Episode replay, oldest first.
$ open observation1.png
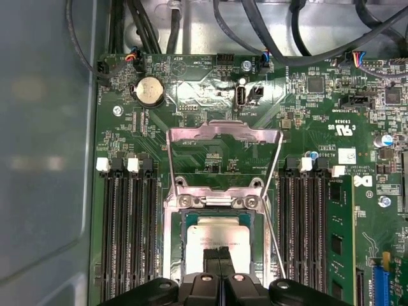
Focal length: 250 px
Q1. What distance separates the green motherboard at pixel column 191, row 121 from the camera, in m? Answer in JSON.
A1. {"estimate_m": 0.186}

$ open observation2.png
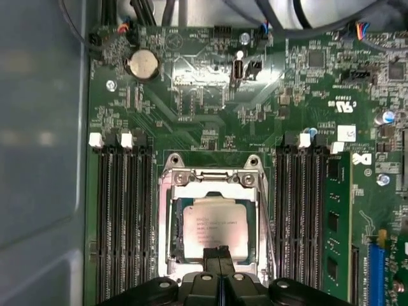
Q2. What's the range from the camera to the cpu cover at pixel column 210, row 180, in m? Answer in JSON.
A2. {"estimate_m": 0.173}

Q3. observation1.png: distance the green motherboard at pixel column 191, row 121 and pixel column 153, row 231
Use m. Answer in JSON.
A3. {"estimate_m": 0.083}

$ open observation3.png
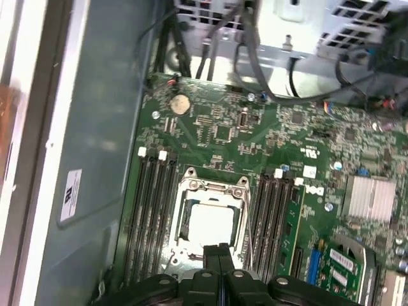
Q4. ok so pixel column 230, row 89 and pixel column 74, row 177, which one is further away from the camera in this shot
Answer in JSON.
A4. {"estimate": "pixel column 230, row 89"}

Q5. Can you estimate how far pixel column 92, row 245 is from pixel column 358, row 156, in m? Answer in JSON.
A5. {"estimate_m": 0.270}

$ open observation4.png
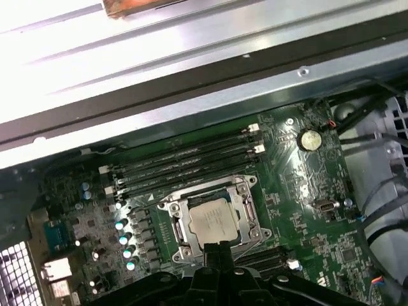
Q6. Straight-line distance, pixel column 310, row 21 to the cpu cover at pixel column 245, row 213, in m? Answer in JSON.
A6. {"estimate_m": 0.224}

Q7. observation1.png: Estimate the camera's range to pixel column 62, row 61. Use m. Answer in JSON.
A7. {"estimate_m": 0.146}

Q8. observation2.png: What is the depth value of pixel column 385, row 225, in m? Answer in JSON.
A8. {"estimate_m": 0.178}

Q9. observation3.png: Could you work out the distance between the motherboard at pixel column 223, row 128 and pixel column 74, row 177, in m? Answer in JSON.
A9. {"estimate_m": 0.155}

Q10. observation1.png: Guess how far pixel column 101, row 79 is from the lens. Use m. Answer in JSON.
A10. {"estimate_m": 0.176}

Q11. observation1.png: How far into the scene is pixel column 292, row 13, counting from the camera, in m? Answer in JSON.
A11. {"estimate_m": 0.201}

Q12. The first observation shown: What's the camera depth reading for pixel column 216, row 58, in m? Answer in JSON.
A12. {"estimate_m": 0.186}

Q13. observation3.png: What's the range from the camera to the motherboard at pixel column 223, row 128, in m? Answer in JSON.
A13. {"estimate_m": 0.264}

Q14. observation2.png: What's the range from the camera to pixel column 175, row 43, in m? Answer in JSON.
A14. {"estimate_m": 0.181}

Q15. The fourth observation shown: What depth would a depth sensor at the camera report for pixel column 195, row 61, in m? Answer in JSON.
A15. {"estimate_m": 0.282}

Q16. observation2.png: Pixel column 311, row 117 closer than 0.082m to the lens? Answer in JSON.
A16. {"estimate": false}

